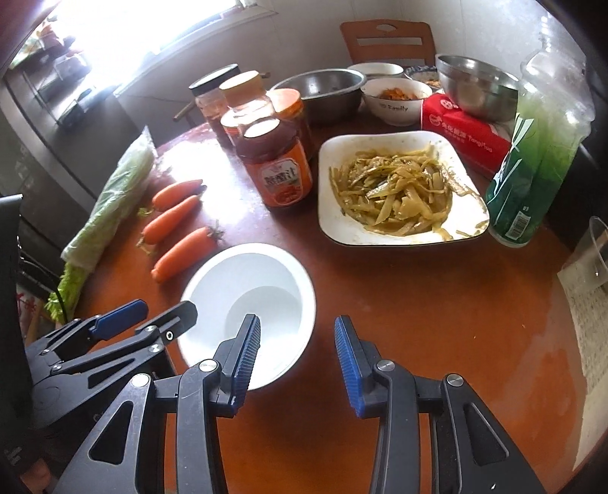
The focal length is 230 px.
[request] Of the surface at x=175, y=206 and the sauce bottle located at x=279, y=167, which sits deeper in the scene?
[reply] the surface at x=175, y=206
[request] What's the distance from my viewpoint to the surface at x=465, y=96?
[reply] around 0.161 metres
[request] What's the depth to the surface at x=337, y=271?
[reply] around 0.211 metres
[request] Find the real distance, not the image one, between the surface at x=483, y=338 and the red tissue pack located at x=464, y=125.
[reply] around 0.222 metres
